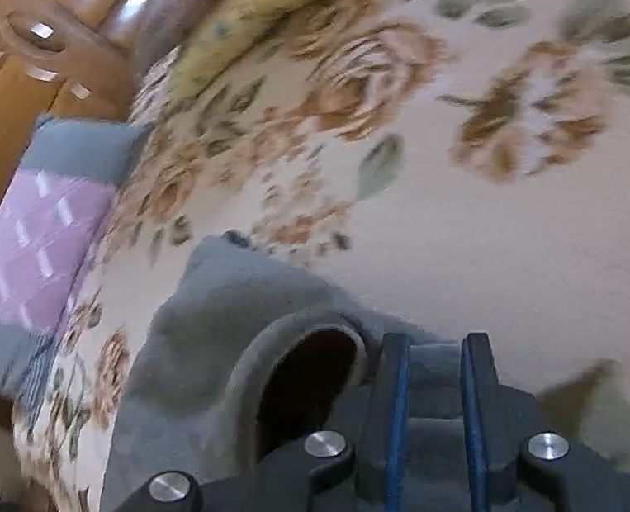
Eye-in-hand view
Depth-wise, the point at (84,179) or the point at (215,89): which comes first?
(A) the point at (84,179)
(B) the point at (215,89)
Answer: (B) the point at (215,89)
Can you tell how far the point at (513,329) is from the camera?
(A) 19.7 centimetres
(B) 6.1 centimetres
(C) 10.9 centimetres
Answer: (A) 19.7 centimetres
How far would I have to move to get from the point at (321,132) to the point at (513,329) in a straight line?
(A) 55.0 centimetres
(B) 26.7 centimetres
(C) 233.5 centimetres
(D) 113.4 centimetres
Answer: (B) 26.7 centimetres
Give me the depth of the point at (321,132).
(A) 197.4 centimetres
(B) 41.5 centimetres
(C) 90.5 centimetres
Answer: (B) 41.5 centimetres
